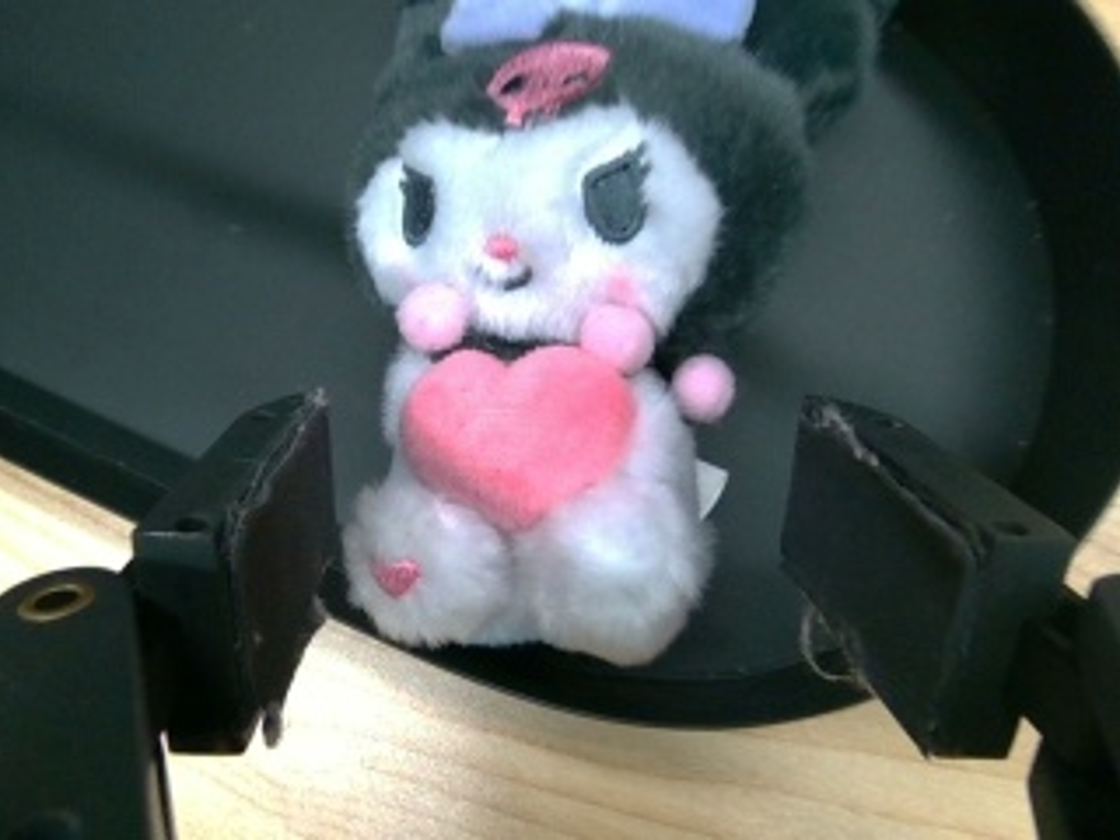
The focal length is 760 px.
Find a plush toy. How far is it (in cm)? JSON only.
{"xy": [586, 152], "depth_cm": 10.3}
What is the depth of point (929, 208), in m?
0.147
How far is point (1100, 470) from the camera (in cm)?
11.6
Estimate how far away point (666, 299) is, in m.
0.105
